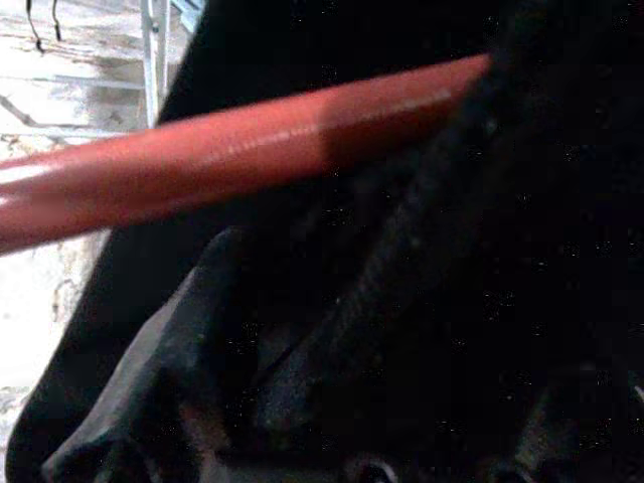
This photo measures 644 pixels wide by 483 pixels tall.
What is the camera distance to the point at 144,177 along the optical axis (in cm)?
6.0

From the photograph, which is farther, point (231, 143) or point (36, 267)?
point (36, 267)

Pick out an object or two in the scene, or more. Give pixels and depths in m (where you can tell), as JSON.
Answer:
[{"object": "bar", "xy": [252, 151], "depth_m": 0.062}, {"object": "dark cloth", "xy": [504, 252]}]

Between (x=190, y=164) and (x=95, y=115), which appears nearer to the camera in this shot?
(x=190, y=164)

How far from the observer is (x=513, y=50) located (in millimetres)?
68

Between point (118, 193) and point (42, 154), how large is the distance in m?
0.016

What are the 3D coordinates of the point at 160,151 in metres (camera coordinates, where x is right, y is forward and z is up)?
(-0.024, 0.061, 0.013)

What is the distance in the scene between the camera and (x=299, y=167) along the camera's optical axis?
0.215 ft

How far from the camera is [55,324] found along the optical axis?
2.530ft

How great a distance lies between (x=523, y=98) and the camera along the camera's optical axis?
0.071 m

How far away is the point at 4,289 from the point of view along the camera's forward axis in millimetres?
782

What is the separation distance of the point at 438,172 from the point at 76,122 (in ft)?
3.873

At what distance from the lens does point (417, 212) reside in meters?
0.076

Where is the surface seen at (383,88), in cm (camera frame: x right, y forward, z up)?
(1.1, 7.2, 2.6)

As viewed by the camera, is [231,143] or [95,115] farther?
[95,115]

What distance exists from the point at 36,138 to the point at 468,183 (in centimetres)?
114.5

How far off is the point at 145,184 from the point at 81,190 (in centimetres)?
1.0

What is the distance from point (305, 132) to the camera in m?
0.063
